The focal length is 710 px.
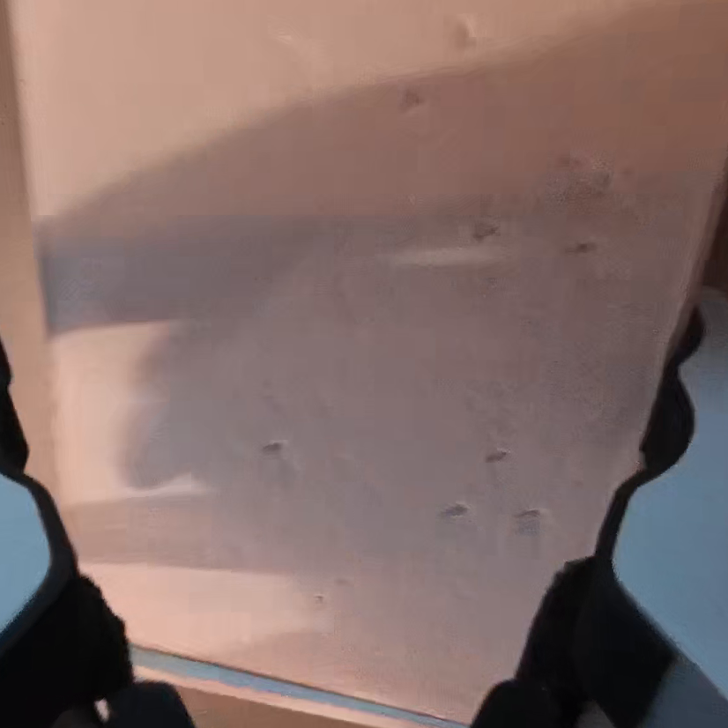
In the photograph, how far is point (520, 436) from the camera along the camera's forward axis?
11.6 centimetres

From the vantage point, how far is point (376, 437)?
0.391 ft

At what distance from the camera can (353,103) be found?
9.6 centimetres

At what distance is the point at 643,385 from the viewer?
0.109 meters

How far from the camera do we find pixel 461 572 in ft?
0.426

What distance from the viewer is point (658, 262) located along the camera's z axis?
0.100 meters
